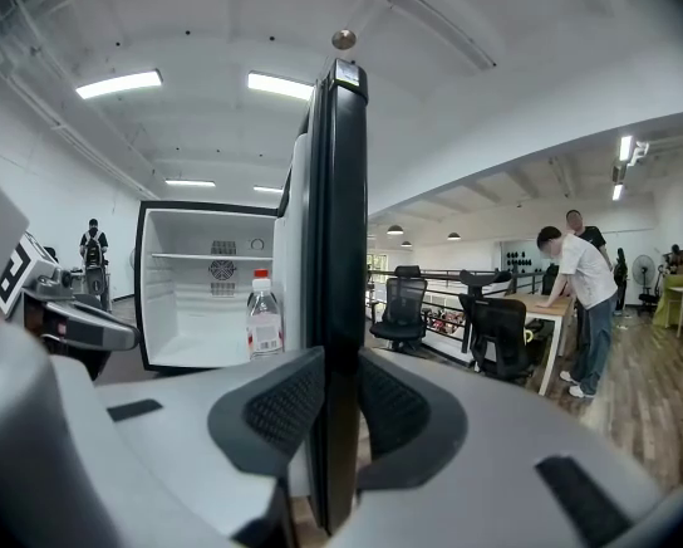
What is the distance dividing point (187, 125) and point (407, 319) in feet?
17.65

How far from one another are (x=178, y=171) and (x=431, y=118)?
19.991ft

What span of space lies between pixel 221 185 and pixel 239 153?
42.18 inches

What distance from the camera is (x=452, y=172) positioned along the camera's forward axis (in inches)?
83.15

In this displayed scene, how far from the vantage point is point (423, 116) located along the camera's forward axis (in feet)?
7.38

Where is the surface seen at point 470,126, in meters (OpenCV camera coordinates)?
(1.627, -1.808, 1.698)

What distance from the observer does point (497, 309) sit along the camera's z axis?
1067mm

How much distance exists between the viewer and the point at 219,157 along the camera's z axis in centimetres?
394.9

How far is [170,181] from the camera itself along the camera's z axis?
11.733 ft

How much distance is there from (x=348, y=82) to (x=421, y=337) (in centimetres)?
206.7

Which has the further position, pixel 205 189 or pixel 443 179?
pixel 205 189

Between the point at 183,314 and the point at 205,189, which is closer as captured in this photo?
the point at 183,314

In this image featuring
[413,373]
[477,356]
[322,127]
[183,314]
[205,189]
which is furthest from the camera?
[205,189]

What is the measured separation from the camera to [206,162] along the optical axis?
156.55 inches

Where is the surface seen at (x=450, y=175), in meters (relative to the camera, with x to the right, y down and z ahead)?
(1.475, -1.306, 2.158)

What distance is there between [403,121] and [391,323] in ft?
10.79

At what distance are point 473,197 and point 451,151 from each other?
11.682 feet

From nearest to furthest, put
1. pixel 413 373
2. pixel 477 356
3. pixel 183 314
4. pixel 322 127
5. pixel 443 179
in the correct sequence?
pixel 413 373 → pixel 322 127 → pixel 183 314 → pixel 477 356 → pixel 443 179

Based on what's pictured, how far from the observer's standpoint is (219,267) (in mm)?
609

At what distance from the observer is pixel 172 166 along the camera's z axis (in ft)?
11.96

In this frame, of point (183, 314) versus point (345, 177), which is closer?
point (345, 177)

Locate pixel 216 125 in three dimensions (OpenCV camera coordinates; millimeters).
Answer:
(-2619, -3040, 2831)

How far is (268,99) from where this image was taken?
2.40m
